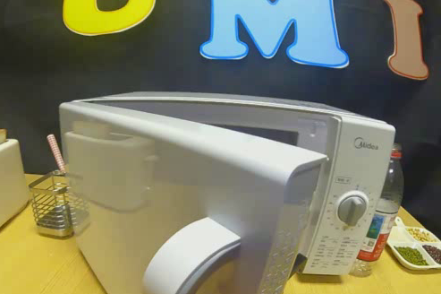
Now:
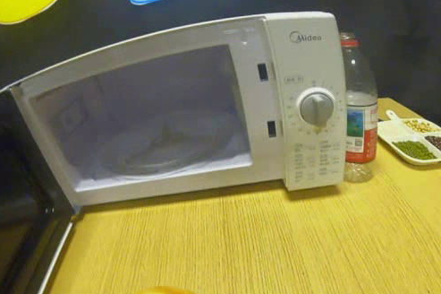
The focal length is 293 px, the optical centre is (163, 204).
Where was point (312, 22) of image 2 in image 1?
[376, 132]
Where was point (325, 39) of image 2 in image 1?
[380, 149]
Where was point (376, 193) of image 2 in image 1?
[371, 287]
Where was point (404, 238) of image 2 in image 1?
out of view
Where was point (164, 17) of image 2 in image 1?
[225, 78]
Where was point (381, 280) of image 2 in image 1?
out of view
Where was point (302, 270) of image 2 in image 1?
out of view
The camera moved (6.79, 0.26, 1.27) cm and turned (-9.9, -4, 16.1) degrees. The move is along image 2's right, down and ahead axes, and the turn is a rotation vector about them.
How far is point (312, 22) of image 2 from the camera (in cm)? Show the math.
In image 1: (376, 132)
Lens distortion: too large to triangulate
Depth: about 18.8 cm
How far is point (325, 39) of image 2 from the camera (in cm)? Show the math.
In image 1: (380, 149)
Lens distortion: too large to triangulate
Depth: about 19.8 cm
